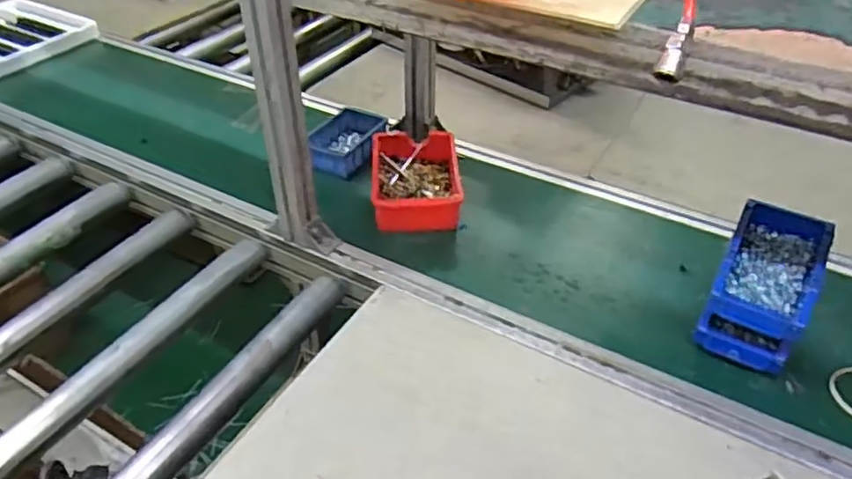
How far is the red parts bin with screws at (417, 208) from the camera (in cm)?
101.9
